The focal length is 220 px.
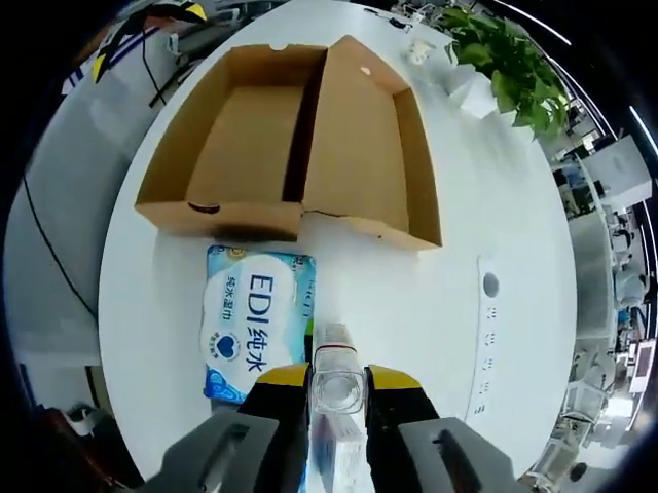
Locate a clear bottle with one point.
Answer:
[337, 390]

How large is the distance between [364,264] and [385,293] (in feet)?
0.134

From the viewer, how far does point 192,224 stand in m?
0.168

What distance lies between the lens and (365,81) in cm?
24.4

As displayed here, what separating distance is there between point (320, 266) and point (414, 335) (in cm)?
14.1

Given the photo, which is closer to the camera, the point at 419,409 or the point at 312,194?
the point at 419,409

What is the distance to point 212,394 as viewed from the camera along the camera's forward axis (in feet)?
0.450

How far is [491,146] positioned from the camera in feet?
1.203

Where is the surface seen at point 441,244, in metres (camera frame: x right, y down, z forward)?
(0.114, -0.022, 0.221)

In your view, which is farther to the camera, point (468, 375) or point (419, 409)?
point (468, 375)

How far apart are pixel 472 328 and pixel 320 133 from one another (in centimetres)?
31.3

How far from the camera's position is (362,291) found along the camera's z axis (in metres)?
0.239

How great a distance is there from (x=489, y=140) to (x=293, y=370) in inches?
23.57

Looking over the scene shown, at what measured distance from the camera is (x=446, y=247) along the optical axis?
27.6 centimetres

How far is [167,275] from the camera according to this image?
19.3cm

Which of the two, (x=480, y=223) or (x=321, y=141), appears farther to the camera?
(x=480, y=223)

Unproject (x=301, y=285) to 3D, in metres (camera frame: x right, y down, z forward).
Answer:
(-0.031, 0.016, 0.177)

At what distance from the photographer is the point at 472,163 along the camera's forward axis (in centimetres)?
32.7
